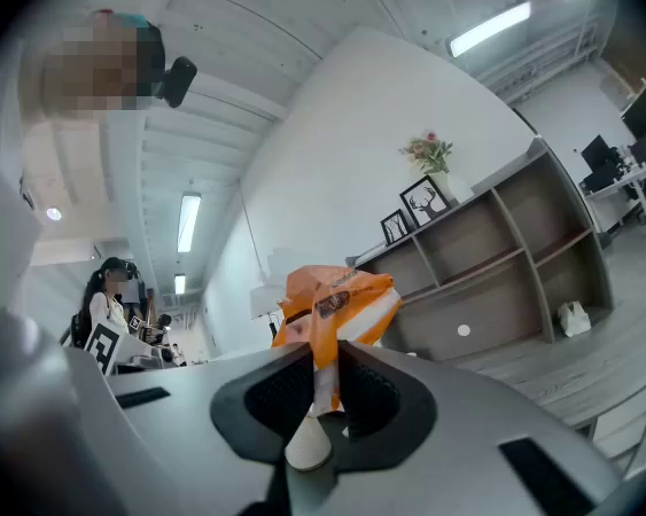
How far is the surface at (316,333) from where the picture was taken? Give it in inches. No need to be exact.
4 inches.

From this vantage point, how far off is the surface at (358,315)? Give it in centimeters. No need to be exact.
11 centimeters.

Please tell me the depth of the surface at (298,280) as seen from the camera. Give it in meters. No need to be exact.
0.13 meters.

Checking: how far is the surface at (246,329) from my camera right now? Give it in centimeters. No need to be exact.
226 centimeters.

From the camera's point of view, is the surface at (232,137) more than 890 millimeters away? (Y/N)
Y.

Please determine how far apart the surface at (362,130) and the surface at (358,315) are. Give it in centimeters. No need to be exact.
110 centimeters.

